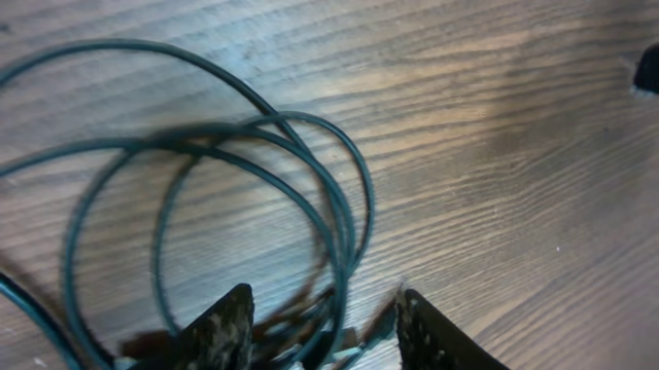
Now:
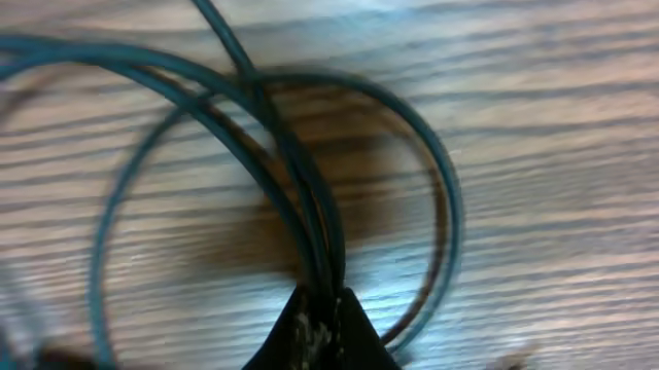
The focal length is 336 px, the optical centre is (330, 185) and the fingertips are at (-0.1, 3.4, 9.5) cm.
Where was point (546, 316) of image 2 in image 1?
[406, 259]
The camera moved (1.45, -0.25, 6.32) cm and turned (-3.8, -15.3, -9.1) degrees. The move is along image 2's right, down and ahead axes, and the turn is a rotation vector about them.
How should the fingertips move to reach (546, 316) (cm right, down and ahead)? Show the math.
Same point in image 1: (406, 259)
Lens distortion: small
With the camera's turn undone = (406, 259) rotated by (3.8, 15.3, 9.1) degrees = (494, 261)
Parallax in y = 261 - 316 = -55 px
Pixels from centre = 261 - 185 = 76 px
Depth = (focal length * move down - pixels from centre * move ahead) / parallax = (336 * (-0.25) - 76 * 6.32) / (-55) = (-84 - 480.32) / (-55) = -564.32 / (-55) = 10.3 cm
Right of the camera = (x - centre x) * depth / focal length = (546 - 330) * 10.3 / 336 = 6.6 cm
Down from the camera = (y - centre y) * depth / focal length = (316 - 185) * 10.3 / 336 = 4.0 cm
Offset = (right, down, depth) - fingertips = (6.6, 4.0, 10.3) - (-0.1, 3.4, 9.5) = (6.7, 0.6, 0.8) cm
Between the fingers? no
